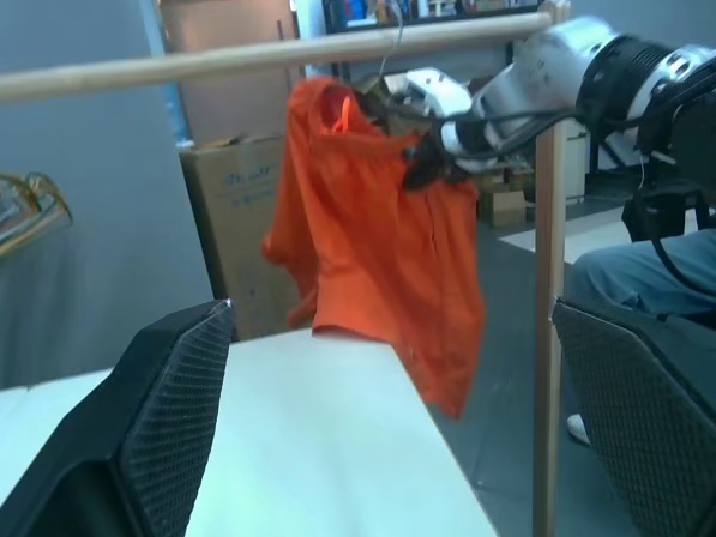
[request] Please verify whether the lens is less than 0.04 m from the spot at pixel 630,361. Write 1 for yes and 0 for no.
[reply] 0
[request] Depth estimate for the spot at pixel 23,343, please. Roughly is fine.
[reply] About 0.71 m
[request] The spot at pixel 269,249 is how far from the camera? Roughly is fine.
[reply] About 0.65 m
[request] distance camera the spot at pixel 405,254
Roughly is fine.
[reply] About 0.56 m
